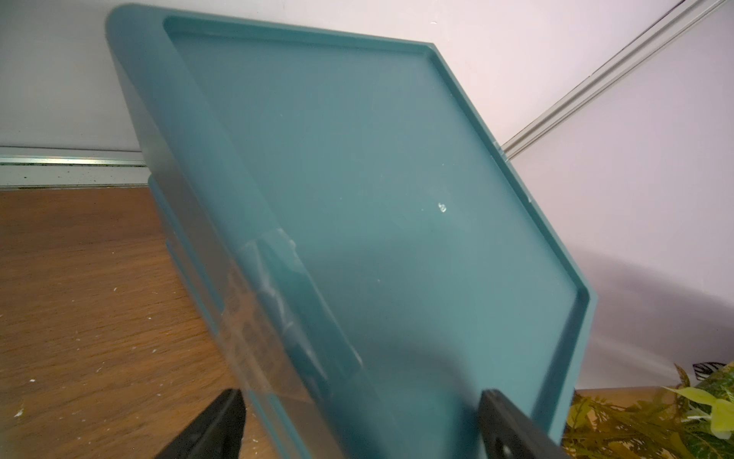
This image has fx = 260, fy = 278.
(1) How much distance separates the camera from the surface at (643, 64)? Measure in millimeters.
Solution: Approximately 431 mm.
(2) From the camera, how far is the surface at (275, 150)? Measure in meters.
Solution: 0.092 m or so.
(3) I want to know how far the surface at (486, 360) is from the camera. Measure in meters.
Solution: Somewhere near 0.108 m.
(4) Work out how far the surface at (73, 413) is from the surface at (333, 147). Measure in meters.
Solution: Roughly 0.271 m.
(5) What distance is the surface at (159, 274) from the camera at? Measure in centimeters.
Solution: Approximately 24.9 cm.
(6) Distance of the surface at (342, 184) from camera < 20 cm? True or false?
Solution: True.
